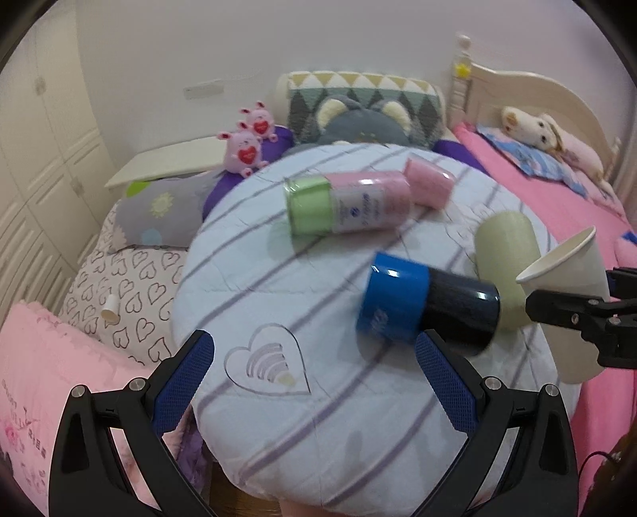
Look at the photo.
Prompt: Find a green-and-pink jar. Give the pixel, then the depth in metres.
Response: <346, 203>, 0.230 m

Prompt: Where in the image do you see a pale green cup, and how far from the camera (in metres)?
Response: <508, 259>, 0.170 m

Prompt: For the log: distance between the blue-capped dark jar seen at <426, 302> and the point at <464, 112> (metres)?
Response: Approx. 1.261 m.

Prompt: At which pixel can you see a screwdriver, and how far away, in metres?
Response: No screwdriver in this image.

